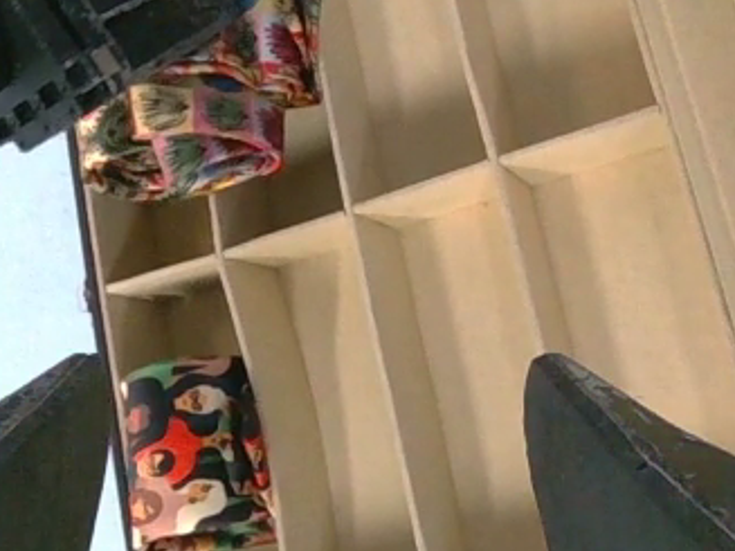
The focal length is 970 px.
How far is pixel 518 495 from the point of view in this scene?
0.370 metres

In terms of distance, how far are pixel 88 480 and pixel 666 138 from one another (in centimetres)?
26.8

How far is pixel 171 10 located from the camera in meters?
0.352

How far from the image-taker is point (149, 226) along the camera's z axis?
43.9cm

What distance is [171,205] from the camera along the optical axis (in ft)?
1.415

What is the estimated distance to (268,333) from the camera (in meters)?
0.394

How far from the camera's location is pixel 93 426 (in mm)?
140

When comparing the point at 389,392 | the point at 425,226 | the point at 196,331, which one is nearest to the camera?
the point at 389,392

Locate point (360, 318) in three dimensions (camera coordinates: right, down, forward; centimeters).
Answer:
(-0.4, 1.8, 40.4)

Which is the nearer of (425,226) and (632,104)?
(632,104)

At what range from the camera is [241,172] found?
0.377 meters

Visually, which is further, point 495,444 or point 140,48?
point 495,444

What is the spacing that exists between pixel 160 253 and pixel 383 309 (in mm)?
122

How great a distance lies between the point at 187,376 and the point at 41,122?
0.362 feet

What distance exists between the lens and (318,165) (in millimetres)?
415

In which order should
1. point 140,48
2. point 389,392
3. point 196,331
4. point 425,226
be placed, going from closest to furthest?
point 140,48
point 389,392
point 425,226
point 196,331

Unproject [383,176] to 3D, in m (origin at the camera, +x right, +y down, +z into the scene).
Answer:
(0.006, -0.041, 0.405)

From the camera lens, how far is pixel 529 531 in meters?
0.368

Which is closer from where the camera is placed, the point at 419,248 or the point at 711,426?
the point at 711,426

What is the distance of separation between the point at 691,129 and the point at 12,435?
26.0cm

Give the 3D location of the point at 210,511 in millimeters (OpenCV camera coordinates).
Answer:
(-59, 88, 359)

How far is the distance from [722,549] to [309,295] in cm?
33.9

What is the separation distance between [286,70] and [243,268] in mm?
82
